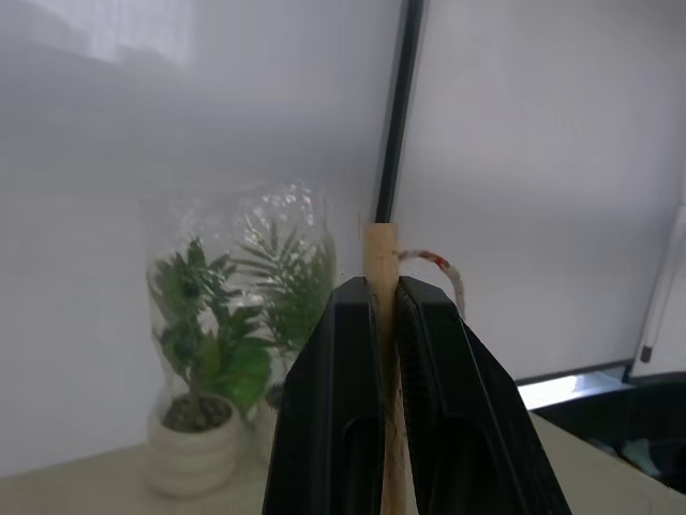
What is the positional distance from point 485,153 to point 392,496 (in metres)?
0.807

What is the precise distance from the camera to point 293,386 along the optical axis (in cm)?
6.5

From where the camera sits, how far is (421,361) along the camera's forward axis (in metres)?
0.067

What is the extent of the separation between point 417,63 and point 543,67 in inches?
11.42

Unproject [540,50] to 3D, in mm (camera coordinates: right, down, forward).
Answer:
(390, -410, 814)

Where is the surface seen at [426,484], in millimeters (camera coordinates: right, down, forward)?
(14, 36, 67)

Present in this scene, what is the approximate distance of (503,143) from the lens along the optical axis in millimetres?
819

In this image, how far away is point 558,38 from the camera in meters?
0.823

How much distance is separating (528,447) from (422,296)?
0.031 metres

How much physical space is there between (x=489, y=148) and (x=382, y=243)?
79.4 cm

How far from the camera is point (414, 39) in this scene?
0.714 m

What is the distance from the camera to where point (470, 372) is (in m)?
0.065

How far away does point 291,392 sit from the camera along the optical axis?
6.4 cm

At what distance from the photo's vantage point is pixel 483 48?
2.527ft

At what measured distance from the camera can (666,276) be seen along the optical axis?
125.4 cm

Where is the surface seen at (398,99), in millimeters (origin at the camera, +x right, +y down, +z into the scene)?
(98, -278, 724)
